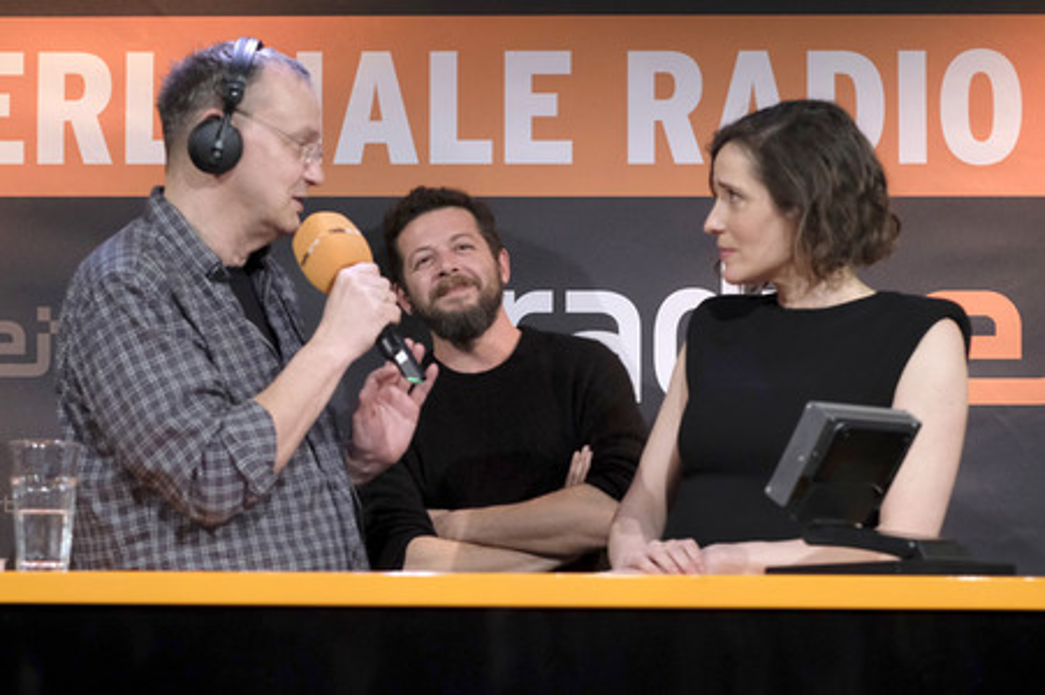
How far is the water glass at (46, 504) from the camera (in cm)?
179.5
